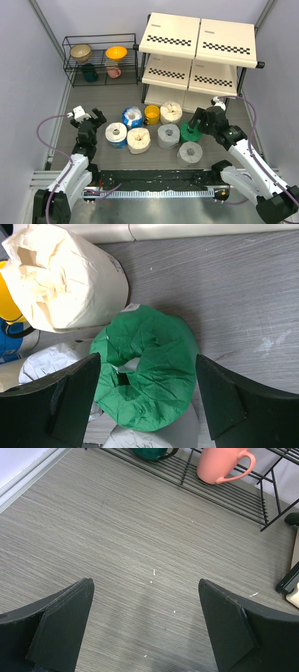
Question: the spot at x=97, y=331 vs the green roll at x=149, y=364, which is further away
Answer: Comparing how far the spot at x=97, y=331 and the green roll at x=149, y=364 are from the camera, the farther is the spot at x=97, y=331.

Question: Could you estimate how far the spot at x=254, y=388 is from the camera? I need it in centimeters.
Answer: Measured from the camera, the spot at x=254, y=388 is 7.7 centimeters away.

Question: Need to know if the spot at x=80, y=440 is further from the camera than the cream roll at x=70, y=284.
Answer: nope

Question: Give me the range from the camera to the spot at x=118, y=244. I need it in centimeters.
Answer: The z-distance from the camera to the spot at x=118, y=244 is 28.0 centimeters.

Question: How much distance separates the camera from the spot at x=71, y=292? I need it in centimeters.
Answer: The depth of the spot at x=71, y=292 is 18.7 centimeters.

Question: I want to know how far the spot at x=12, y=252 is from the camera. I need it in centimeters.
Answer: By my estimate, the spot at x=12, y=252 is 18.2 centimeters from the camera.

